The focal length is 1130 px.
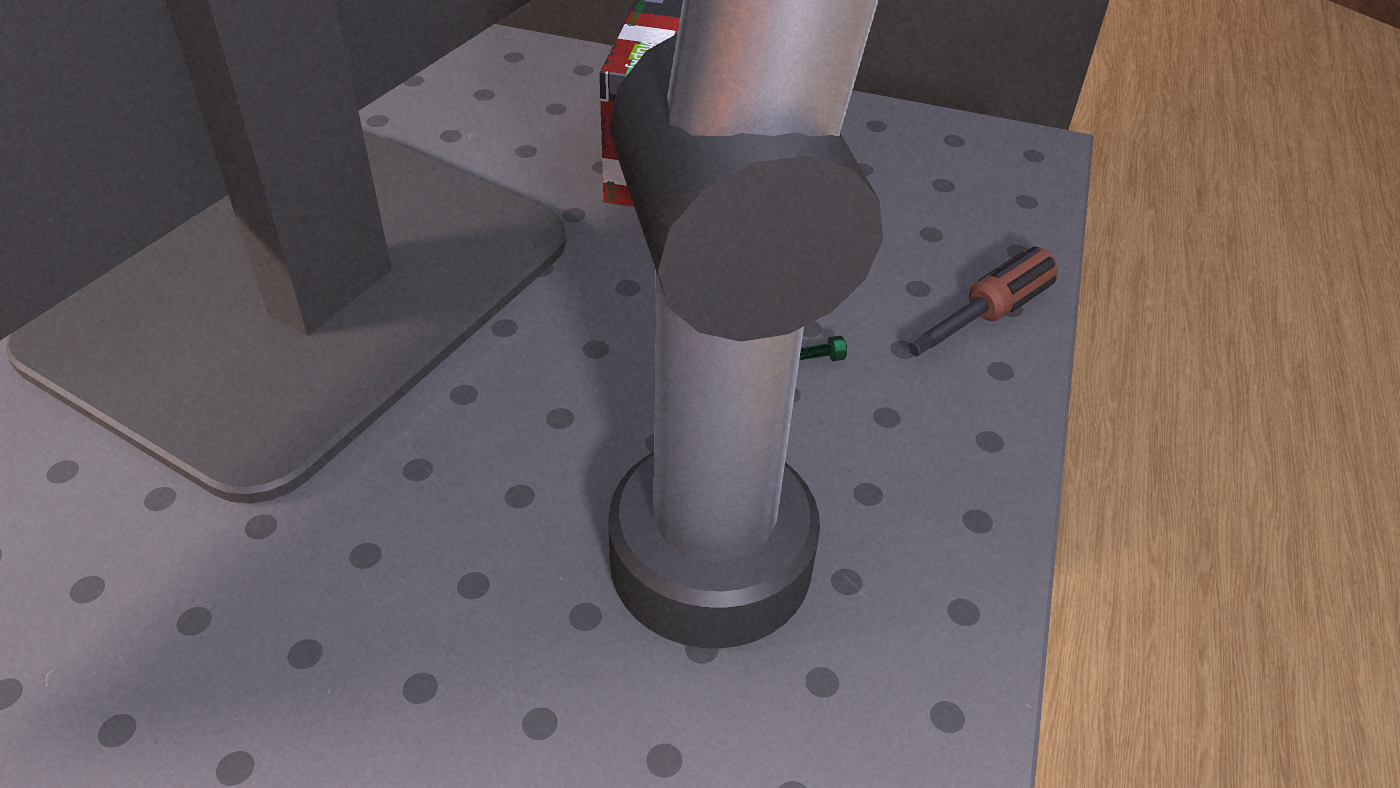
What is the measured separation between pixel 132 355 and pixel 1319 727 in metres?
1.46

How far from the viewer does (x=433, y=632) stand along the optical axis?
0.42m

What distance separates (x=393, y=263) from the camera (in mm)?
545

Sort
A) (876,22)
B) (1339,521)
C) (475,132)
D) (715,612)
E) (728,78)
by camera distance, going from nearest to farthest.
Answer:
(728,78) → (715,612) → (475,132) → (876,22) → (1339,521)

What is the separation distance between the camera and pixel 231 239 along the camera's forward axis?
0.55m

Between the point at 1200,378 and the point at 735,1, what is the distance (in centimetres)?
180.0

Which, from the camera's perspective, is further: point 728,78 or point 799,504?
point 799,504

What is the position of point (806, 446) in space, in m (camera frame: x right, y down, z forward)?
(0.046, 0.023, 0.486)

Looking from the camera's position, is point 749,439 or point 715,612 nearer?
point 749,439

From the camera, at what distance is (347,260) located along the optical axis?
0.51 meters

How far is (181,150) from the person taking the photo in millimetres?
441

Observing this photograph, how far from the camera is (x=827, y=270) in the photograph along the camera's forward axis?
0.976 ft

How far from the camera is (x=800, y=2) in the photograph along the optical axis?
0.821 feet

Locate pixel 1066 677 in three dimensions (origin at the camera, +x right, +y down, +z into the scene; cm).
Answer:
(47.6, 36.8, 146.6)

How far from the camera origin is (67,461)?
1.530 feet

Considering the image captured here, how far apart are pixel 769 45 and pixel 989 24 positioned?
27.96 inches

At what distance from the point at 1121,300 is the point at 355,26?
1739mm
